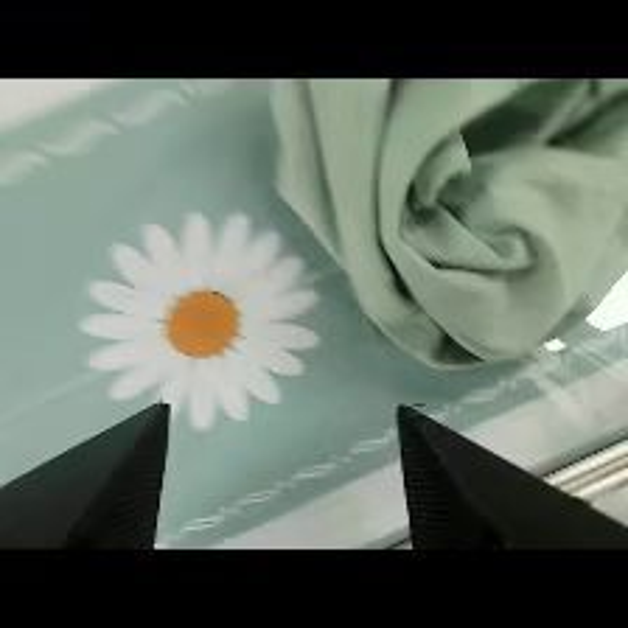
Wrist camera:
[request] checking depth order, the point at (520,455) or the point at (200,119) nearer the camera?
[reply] The point at (200,119)
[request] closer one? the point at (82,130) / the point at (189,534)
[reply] The point at (82,130)
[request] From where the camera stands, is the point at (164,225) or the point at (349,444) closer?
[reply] The point at (164,225)
